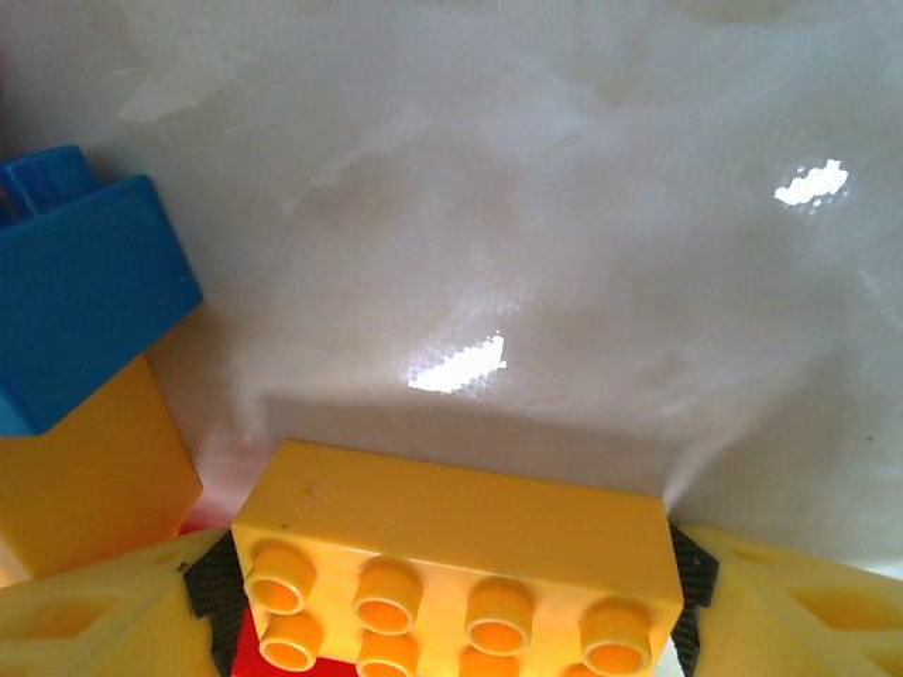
What sign is the blue brick near column 85, row 296's horizontal offset from centre if leftward counts as positive, negative or positive? Positive.
If y counts upward from the bottom of the image, does max(y of the yellow two-by-four brick near column 455, row 542, y of the blue brick near column 85, row 296) equal the y of the yellow two-by-four brick near column 455, row 542? No.
If a wiper moved leftward across the whole photo, which would it pass later, the yellow two-by-four brick near column 455, row 542 or the blue brick near column 85, row 296? The blue brick.
